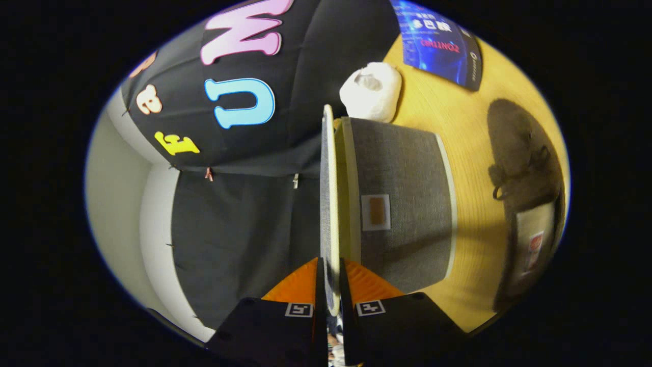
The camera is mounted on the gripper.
Estimate the distance that separates the storage box at pixel (402, 204) and the spot at pixel (272, 133). (in cm) Roughly is fine.
Answer: About 81 centimeters, straight-line.
For this photo, is the spot at pixel (456, 102) or the spot at pixel (312, 201) closer to the camera?
Answer: Closer: the spot at pixel (456, 102)
I need to know which is nearer the camera, the spot at pixel (382, 225) or the spot at pixel (447, 199).
Answer: The spot at pixel (382, 225) is closer.
How far off is the spot at pixel (456, 102) from the spot at pixel (266, 138) (cm)? Roughly is fine.
Answer: My estimate is 88 centimeters.
The storage box at pixel (402, 204) — depth (cm)? Roughly is fine.
Answer: 18 centimeters or so.
please estimate depth for the spot at pixel (272, 133)
(in cm) Roughly is fine.
Answer: Around 80 centimeters.
